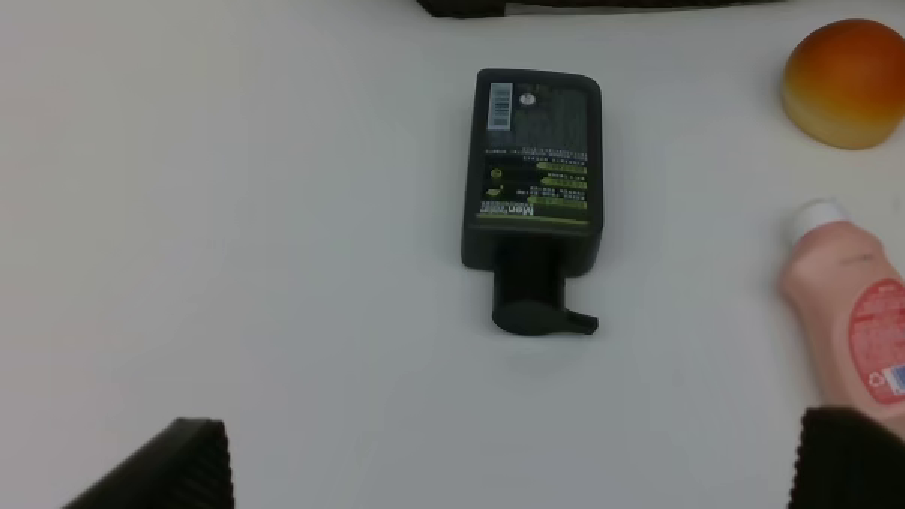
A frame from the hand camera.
Question: Suppose a check flags an error unless the small pink bottle seen at (x=881, y=356) sits left of the gripper from the camera's view. Would the check pass?
Answer: No.

Question: To extend this photo's scene beyond the gripper, continuing away from the small pink bottle seen at (x=881, y=356), should I add canvas on the left or right edge?
Answer: Left.

